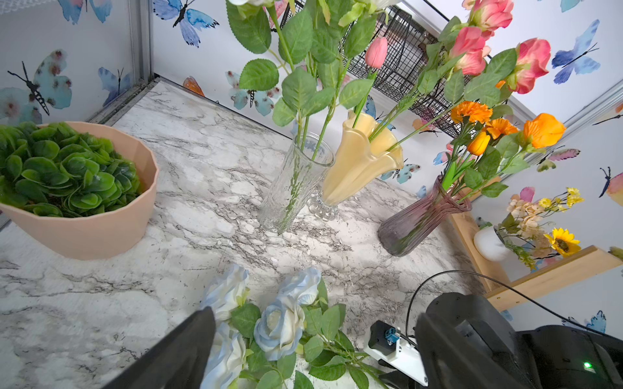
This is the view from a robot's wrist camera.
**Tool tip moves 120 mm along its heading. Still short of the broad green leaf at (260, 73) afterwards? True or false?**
true

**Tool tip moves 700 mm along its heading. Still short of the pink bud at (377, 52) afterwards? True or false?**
false

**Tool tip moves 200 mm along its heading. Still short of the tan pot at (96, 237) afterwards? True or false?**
false

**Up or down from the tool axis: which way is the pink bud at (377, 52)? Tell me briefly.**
The gripper should go up.

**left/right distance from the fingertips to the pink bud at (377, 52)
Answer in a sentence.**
Centering the tool tip on the pink bud at (377, 52) calls for a sideways translation of 108 mm to the right.

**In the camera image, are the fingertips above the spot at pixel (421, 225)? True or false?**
False.

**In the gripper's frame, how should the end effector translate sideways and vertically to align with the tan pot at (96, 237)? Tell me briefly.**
Go 250 mm to the left and 62 mm down.

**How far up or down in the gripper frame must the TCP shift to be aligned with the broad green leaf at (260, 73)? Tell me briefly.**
You'd move 95 mm up.

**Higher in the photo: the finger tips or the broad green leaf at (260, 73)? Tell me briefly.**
In the photo, the broad green leaf at (260, 73) appears higher than the finger tips.

